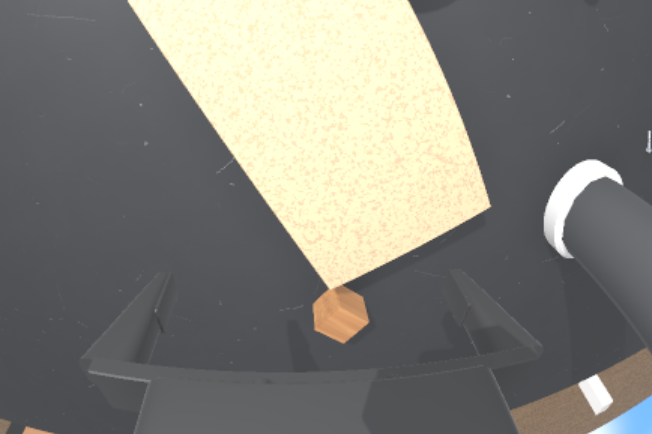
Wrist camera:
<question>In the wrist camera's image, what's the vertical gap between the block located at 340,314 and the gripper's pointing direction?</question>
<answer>Down 9.8 cm.</answer>
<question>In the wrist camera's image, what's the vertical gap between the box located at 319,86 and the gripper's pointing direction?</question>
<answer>Up 6.1 cm.</answer>
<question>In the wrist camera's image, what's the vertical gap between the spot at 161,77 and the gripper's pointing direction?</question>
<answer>Up 6.6 cm.</answer>
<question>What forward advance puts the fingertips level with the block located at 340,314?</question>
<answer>7.8 cm.</answer>
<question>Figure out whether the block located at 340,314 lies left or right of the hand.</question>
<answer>Right.</answer>
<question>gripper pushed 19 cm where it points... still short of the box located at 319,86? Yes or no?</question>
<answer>No.</answer>
